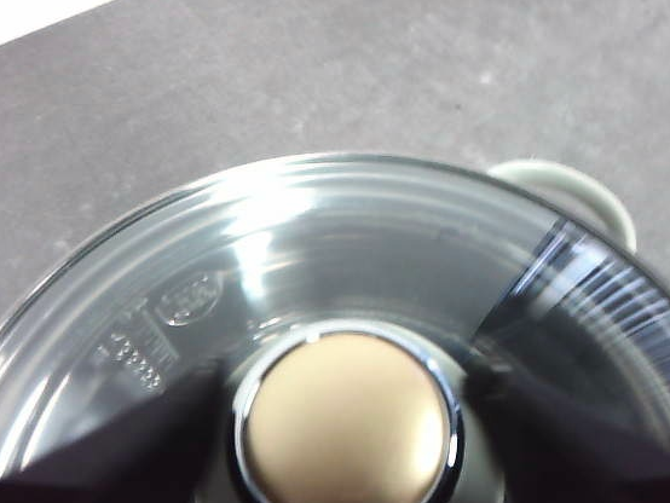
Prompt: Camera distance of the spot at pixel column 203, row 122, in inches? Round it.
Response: It's about 16 in away.

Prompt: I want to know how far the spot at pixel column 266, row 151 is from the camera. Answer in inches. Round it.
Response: Approximately 16 in.

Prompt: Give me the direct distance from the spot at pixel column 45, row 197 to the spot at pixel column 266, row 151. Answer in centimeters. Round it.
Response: Just about 15 cm.

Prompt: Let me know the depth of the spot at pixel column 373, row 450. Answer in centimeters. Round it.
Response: Estimated at 11 cm.

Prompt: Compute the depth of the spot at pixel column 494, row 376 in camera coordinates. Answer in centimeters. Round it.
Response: Estimated at 12 cm.

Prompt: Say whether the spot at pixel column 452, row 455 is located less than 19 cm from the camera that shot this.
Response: yes

